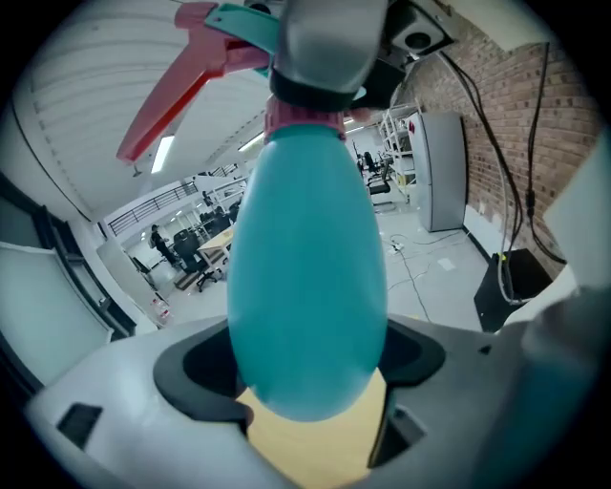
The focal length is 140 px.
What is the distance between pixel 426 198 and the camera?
1.525 m

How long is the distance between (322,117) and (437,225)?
235.5 centimetres

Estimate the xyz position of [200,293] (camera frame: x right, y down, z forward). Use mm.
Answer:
(-2098, 1013, 2468)

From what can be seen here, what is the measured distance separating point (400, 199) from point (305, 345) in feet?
11.925

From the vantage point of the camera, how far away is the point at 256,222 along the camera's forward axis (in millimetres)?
60

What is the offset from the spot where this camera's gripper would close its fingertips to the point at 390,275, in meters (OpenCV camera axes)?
(0.924, 0.291, 1.295)

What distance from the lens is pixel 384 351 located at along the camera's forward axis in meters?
0.068

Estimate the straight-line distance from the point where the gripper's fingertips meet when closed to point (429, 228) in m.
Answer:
2.323

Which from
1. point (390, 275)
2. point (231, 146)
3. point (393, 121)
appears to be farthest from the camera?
point (231, 146)

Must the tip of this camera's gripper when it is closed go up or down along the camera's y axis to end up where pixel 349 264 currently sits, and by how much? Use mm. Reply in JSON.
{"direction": "up", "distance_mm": 45}

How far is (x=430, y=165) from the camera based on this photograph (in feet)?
4.009

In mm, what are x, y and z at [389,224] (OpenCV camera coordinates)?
(1416, -314, 2181)

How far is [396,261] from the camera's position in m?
1.533

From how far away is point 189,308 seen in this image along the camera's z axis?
2154mm

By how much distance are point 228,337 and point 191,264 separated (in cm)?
315.4

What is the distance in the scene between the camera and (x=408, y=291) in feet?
3.819

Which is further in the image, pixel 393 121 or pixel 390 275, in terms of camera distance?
pixel 393 121

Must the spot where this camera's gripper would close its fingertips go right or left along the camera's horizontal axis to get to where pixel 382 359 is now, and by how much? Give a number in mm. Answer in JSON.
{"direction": "right", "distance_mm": 40}

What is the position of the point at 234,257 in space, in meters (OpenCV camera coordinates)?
(-0.033, 0.006, 0.064)

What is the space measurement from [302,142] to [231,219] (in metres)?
3.699

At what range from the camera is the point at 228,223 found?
3.206 metres

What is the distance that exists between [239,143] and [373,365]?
448.5cm

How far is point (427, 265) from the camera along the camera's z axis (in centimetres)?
129.0

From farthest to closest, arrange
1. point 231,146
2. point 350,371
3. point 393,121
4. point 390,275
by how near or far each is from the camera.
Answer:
point 231,146 > point 393,121 > point 390,275 > point 350,371

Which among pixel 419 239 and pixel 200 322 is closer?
pixel 200 322

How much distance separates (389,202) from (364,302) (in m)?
3.399

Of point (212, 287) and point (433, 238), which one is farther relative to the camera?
point (212, 287)
